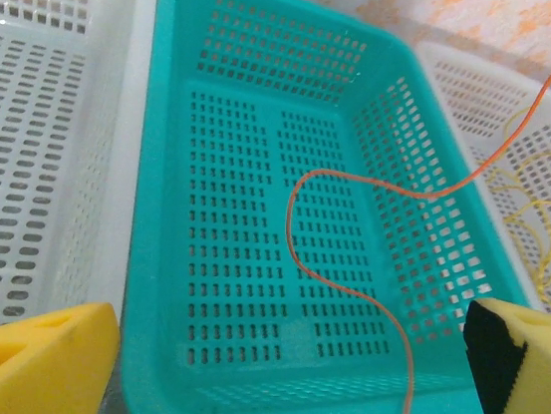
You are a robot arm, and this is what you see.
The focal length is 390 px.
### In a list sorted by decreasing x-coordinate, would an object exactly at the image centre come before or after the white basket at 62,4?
before

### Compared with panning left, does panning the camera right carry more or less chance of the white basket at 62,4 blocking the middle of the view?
less

